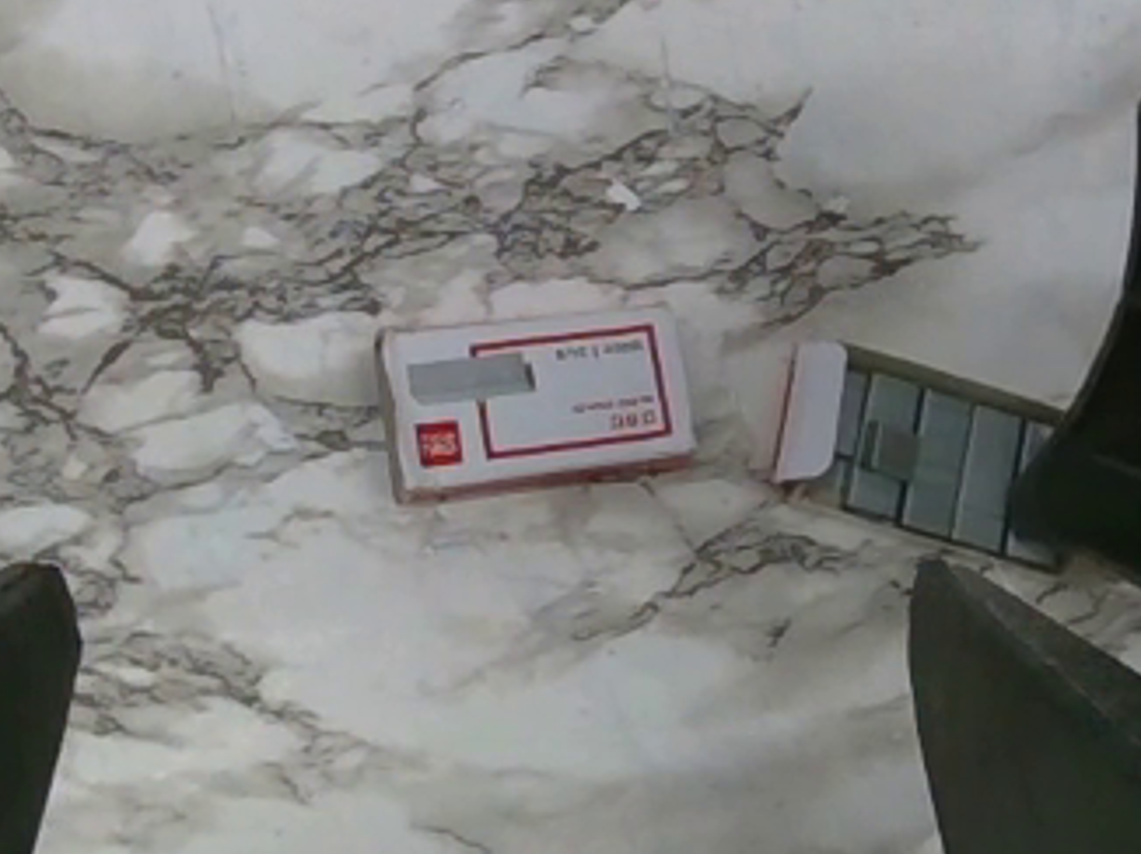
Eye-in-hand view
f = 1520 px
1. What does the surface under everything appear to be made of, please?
Marble or a marble-look material
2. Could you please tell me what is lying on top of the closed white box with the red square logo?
A small grey metallic piece
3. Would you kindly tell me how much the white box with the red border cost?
I can't tell its price from the photo.
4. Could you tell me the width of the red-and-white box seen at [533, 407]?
The red-and-white box seen at [533, 407] is roughly 0.036 metres across.
